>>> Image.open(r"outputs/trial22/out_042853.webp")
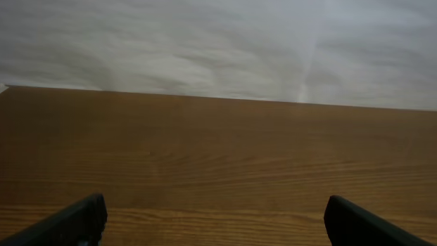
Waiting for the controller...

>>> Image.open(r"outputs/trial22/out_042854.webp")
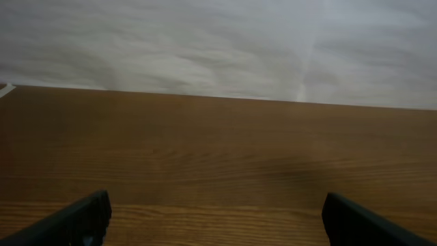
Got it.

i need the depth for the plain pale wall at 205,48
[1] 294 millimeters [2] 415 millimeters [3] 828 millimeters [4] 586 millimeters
4

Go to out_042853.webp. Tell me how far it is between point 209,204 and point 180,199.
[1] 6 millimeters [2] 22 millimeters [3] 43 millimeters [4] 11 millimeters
3

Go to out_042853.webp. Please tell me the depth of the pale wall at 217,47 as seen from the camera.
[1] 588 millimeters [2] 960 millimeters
1

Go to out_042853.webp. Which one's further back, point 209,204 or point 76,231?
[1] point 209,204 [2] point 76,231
1

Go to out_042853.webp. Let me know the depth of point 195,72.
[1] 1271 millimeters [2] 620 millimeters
2

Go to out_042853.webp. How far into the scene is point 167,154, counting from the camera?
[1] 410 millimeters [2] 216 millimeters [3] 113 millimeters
1

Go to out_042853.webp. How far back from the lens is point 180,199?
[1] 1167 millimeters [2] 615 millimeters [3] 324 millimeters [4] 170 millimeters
3

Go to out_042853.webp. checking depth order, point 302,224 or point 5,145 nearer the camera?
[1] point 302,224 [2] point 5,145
1

